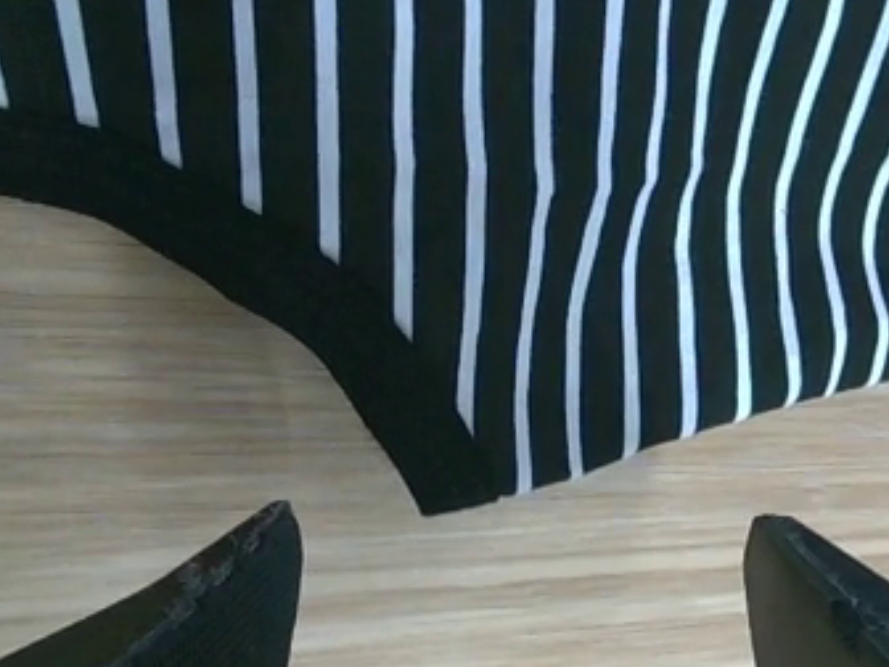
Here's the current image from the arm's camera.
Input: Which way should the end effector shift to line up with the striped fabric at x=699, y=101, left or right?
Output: right
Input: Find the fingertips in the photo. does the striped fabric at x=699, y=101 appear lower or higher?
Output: higher
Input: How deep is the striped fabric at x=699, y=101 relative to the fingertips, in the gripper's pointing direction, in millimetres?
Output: 56 millimeters
